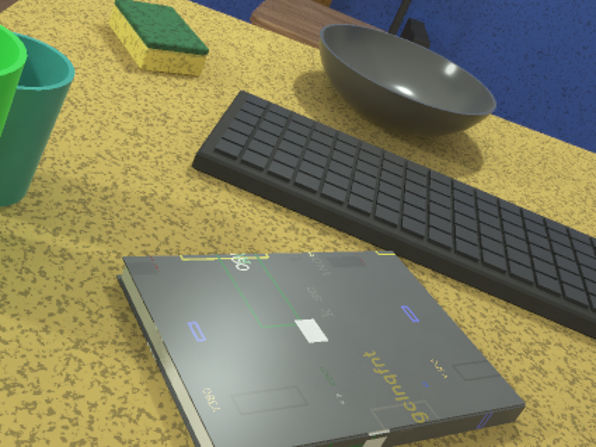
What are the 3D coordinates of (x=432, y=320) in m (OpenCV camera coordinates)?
(0.075, 0.054, 0.439)

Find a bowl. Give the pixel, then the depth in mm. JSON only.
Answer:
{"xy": [404, 77], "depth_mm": 771}

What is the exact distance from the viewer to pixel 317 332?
390mm

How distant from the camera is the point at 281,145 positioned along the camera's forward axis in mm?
544

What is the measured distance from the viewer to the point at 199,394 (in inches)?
12.78

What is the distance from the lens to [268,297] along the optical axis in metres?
0.40

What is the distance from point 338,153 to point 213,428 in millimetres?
295

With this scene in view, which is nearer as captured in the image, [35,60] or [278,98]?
[35,60]

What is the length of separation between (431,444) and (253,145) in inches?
9.41

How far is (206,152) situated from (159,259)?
13.0 cm

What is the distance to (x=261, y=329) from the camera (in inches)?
14.76

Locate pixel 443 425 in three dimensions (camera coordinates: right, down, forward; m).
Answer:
(0.069, 0.095, 0.376)

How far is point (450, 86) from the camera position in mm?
758

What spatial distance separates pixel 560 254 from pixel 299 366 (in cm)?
27.7

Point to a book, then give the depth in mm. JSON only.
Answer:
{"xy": [307, 356], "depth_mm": 372}

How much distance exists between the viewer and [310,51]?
79.5 centimetres

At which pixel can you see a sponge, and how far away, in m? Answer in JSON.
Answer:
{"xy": [157, 38], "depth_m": 0.599}

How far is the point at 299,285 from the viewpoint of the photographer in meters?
0.42
